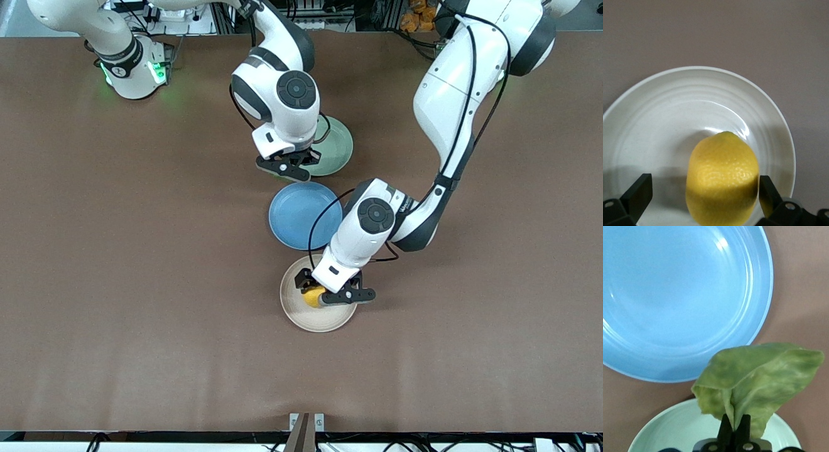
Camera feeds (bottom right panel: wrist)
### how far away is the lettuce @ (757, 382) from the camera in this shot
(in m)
0.153 m.

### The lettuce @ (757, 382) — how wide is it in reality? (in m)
0.068 m.

